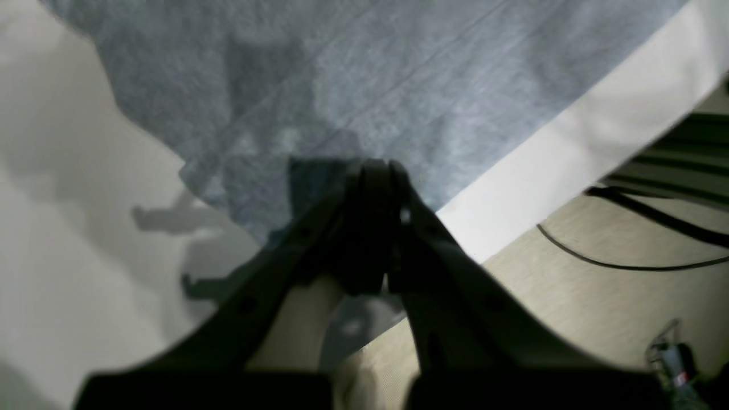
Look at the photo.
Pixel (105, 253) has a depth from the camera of 18.2 cm.
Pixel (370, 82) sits 17.3 cm from the camera.
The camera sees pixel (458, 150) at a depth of 18.7 cm.
